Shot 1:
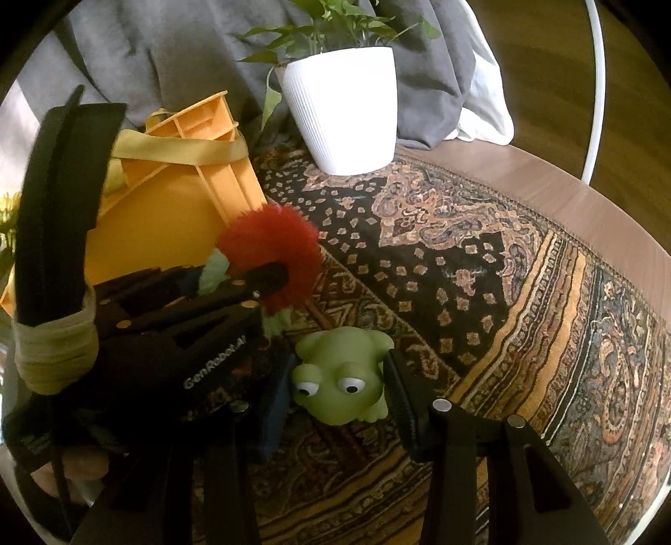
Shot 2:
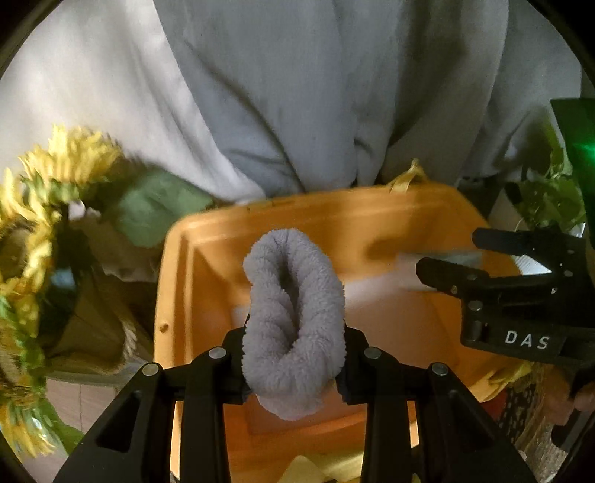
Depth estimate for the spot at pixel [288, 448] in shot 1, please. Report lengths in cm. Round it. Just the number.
12
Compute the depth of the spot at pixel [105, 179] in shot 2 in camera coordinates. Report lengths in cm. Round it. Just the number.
12
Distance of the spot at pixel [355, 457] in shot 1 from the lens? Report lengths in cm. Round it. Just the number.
11
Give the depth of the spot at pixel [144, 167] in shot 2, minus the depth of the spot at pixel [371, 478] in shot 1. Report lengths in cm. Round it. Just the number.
7
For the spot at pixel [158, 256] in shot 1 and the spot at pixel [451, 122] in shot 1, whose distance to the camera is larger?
spot at pixel [451, 122] in shot 1
